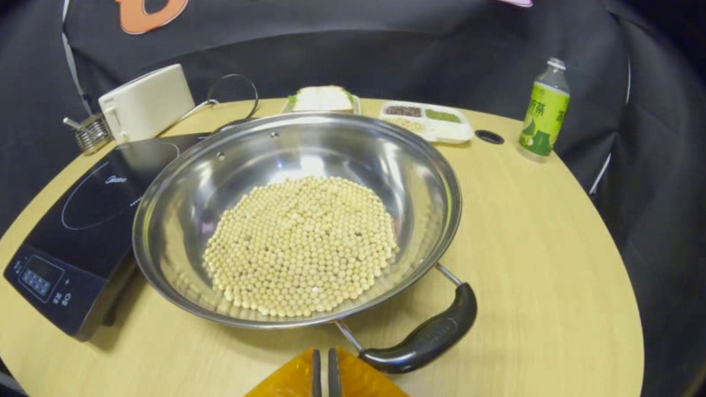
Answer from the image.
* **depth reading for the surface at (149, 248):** 18 cm
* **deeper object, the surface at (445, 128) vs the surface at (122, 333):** The surface at (445, 128)
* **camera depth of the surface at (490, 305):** 21 cm
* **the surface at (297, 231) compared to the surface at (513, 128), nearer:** The surface at (297, 231)
